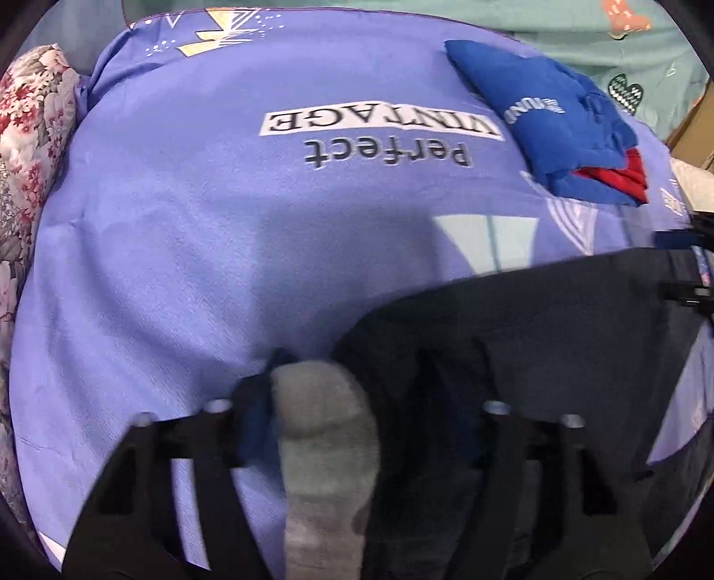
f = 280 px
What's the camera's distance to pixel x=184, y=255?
12.6 cm

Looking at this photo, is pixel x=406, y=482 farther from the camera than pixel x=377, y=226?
no

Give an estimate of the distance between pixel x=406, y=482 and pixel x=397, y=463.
1.1 cm

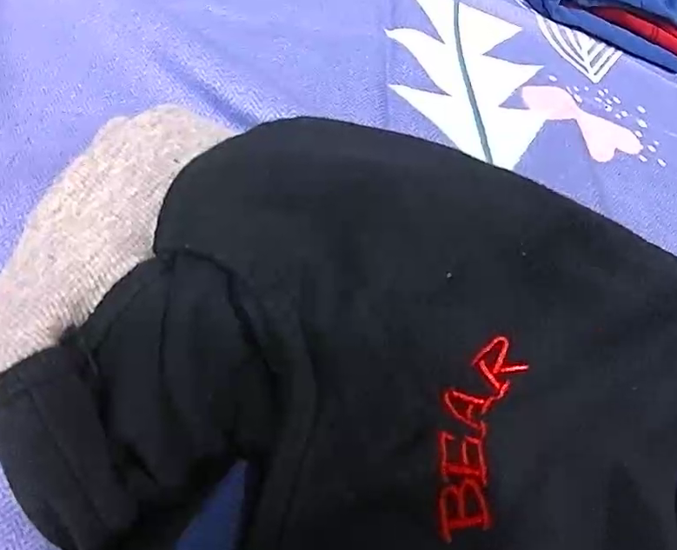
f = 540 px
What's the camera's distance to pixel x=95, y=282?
11.2 cm

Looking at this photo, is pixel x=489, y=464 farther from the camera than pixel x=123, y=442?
yes

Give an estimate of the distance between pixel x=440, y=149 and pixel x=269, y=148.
5.1 cm

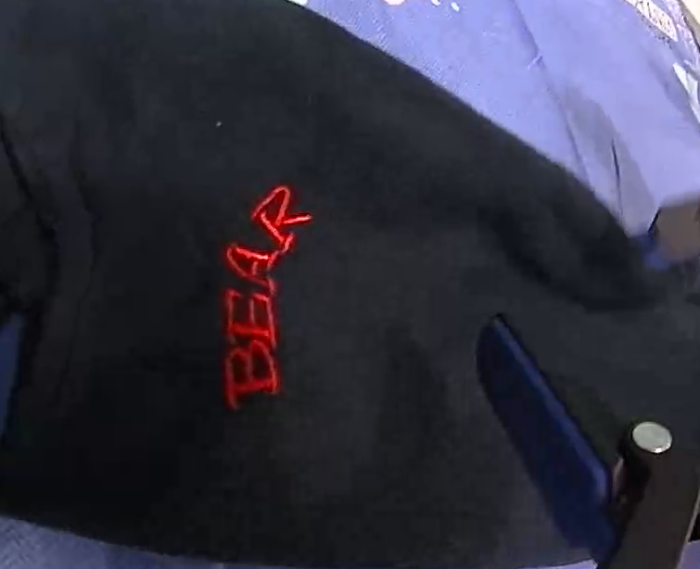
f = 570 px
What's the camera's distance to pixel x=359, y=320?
14.6 cm

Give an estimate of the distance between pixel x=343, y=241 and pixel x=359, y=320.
2.1 cm

